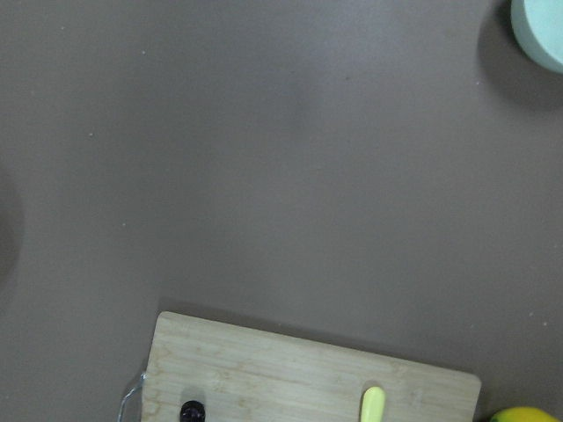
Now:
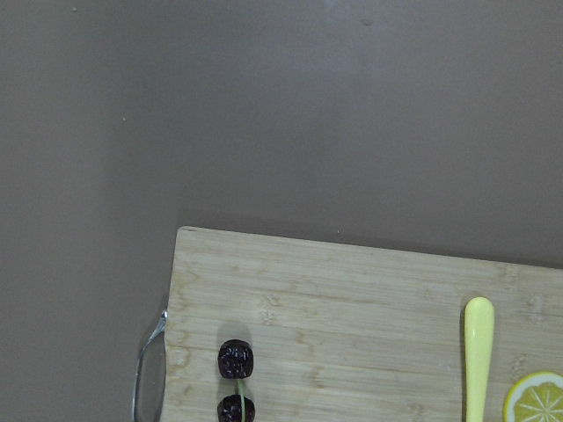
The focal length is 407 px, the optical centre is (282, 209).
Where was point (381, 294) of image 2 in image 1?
[304, 376]
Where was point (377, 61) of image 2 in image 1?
[323, 198]
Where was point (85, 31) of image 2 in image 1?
[98, 153]
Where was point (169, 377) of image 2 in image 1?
[143, 420]
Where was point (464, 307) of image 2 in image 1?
[364, 392]
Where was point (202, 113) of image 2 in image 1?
[184, 226]
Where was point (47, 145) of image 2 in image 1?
[63, 239]
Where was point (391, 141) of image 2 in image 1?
[327, 260]
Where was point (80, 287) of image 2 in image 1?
[81, 348]
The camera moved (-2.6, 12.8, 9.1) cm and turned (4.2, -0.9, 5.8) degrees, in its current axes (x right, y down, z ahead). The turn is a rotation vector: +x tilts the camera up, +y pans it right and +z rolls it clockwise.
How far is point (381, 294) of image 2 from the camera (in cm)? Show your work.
Match in image 1: (304, 376)
Lens distortion: small
Without the rotation = (304, 376) rotated by (-4.2, 0.9, -5.8) degrees = (330, 409)
Disparity in y = 409 − 294 = 115 px
Pixels from centre = 409 − 209 = 200 px
Depth = (focal length × move down − pixels from centre × move ahead) ÷ disparity = (407 × 12.8 − 200 × 9.1) ÷ 115 = (5209.6 − 1820) ÷ 115 = 3389.6 ÷ 115 = 29.5 cm
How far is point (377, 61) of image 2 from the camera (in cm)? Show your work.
Match in image 1: (323, 198)
Lens distortion: small
Without the rotation = (323, 198) rotated by (-4.2, 0.9, -5.8) degrees = (330, 223)
Disparity in y = 223 − 61 = 162 px
Pixels from centre = 223 − 209 = 14 px
Depth = (focal length × move down − pixels from centre × move ahead) ÷ disparity = (407 × 12.8 − 14 × 9.1) ÷ 162 = (5209.6 − 127.4) ÷ 162 = 5082.2 ÷ 162 = 31.4 cm
